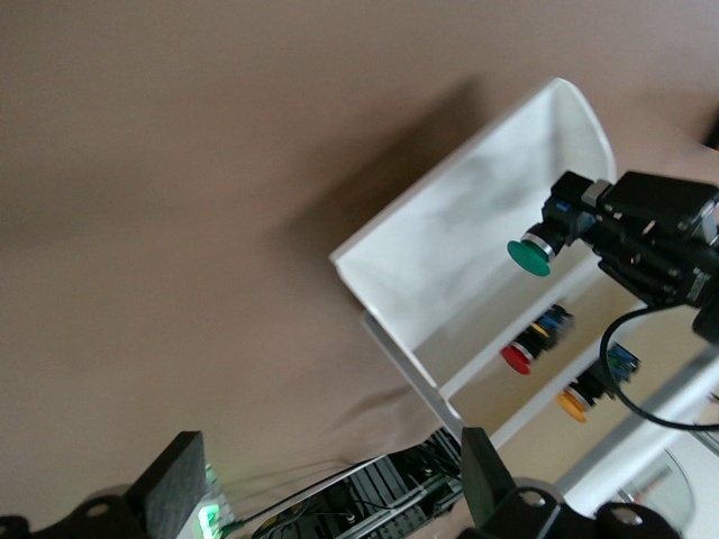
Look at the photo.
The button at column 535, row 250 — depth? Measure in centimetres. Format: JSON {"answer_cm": 39.2}
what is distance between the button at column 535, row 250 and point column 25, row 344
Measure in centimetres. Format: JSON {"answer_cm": 45.2}
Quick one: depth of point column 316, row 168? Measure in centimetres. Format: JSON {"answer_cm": 40.7}
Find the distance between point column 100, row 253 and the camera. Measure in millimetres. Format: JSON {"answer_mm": 354}
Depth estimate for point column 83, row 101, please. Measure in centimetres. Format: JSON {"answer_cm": 28.6}
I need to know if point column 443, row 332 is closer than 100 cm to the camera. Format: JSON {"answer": true}
